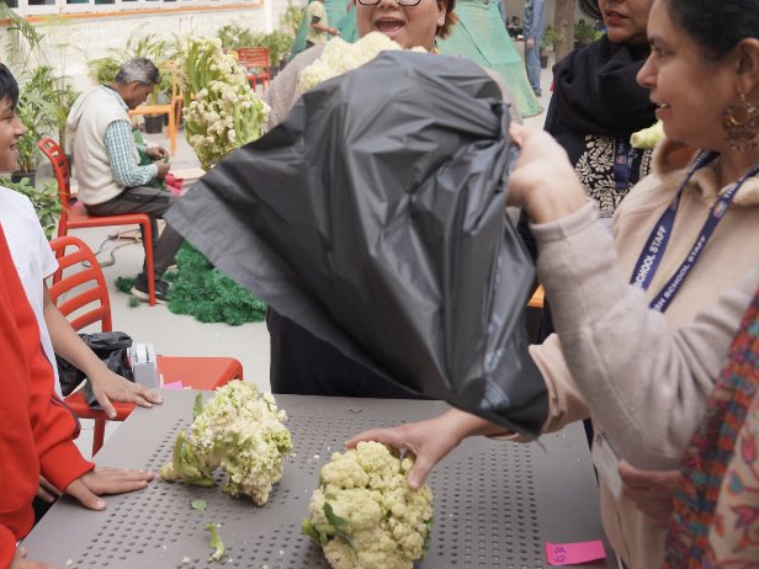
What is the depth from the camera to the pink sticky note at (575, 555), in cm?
160.7
